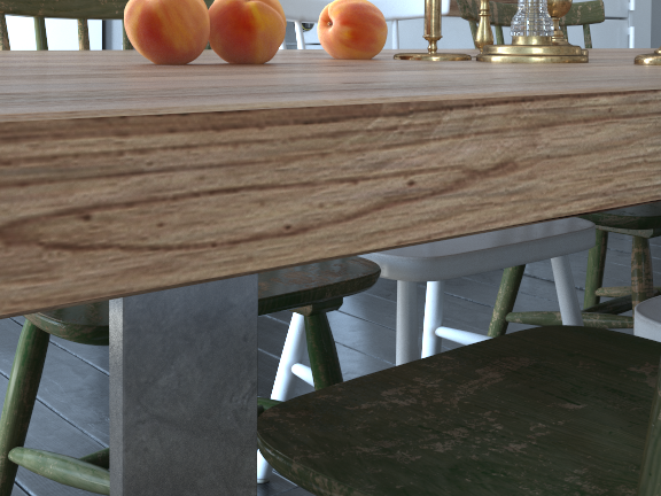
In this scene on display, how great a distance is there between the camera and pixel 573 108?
48cm

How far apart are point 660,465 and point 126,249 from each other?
364 mm

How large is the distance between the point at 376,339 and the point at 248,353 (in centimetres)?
198

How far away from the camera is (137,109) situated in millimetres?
349

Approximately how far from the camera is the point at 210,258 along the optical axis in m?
0.37

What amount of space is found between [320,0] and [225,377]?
1313 millimetres

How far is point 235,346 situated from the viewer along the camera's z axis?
568 millimetres

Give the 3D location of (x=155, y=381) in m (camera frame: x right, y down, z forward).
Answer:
(-0.09, 0.07, 0.54)

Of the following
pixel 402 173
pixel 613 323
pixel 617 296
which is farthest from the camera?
pixel 617 296

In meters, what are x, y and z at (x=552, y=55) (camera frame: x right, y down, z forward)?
(0.26, -0.23, 1.17)

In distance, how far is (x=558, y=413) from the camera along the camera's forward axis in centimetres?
83

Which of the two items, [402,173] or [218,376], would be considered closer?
[402,173]

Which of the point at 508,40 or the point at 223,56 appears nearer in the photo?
the point at 223,56

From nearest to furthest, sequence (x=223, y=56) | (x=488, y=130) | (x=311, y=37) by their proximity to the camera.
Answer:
1. (x=488, y=130)
2. (x=223, y=56)
3. (x=311, y=37)

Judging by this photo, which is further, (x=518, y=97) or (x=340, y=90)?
(x=340, y=90)

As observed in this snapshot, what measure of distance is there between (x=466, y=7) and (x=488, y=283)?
133cm

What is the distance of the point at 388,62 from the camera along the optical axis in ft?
3.76

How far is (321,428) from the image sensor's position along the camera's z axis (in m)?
0.81

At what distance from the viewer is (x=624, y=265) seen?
10.8ft

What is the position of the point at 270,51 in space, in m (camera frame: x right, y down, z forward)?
(-0.06, -0.20, 1.04)

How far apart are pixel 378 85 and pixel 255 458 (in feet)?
0.71

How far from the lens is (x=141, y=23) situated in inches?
38.4

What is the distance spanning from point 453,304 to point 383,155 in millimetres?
2463
